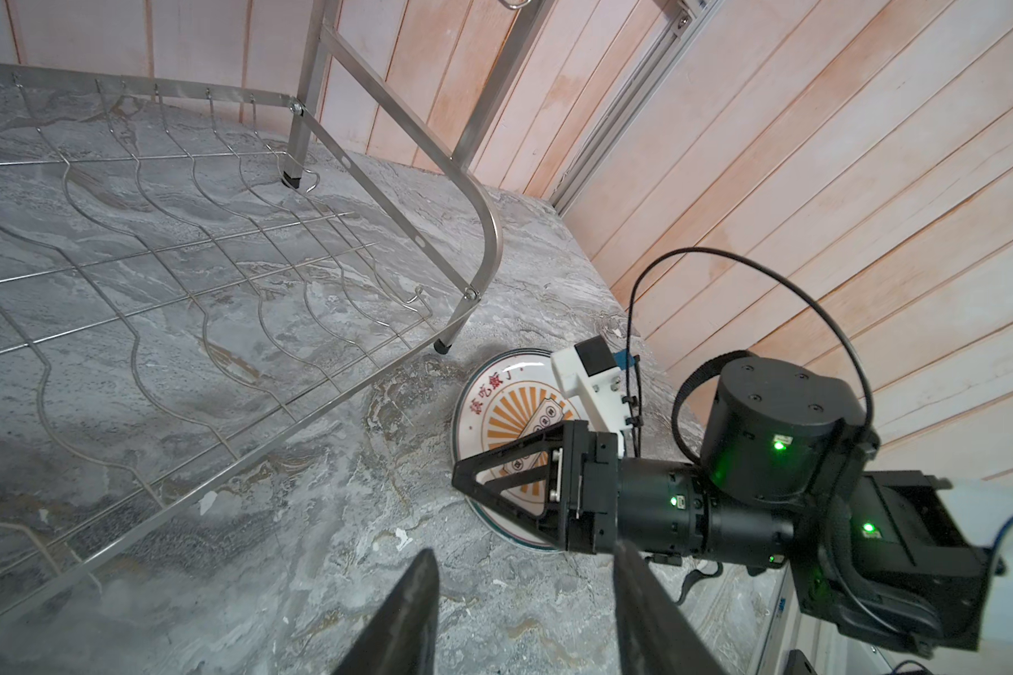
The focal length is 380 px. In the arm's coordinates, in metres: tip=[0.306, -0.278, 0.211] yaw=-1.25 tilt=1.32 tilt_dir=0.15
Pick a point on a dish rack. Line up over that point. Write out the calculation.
Dish rack: at (173, 271)
Where the gripper would land: (337, 672)
Gap right in the picture: about -0.189 m
Gap up in the picture: about 0.203 m
Picture right, in the arm's axes = (cos(yaw), sin(yaw)) = (cos(-1.25), sin(-1.25)) = (0.315, -0.949)
Picture up, in the arm's axes = (-sin(yaw), cos(yaw)) = (0.949, 0.315)
Move = gap right * picture right + gap up * picture up = -0.189 * (0.315, -0.949) + 0.203 * (0.949, 0.315) = (0.133, 0.243) m
New position = tip + move = (0.306, -0.278) + (0.133, 0.243) = (0.439, -0.035) m
Distance to move = sqrt(0.133^2 + 0.243^2) = 0.277 m
Lined up before moving (within 0.02 m)? 0.277 >= 0.02, so no
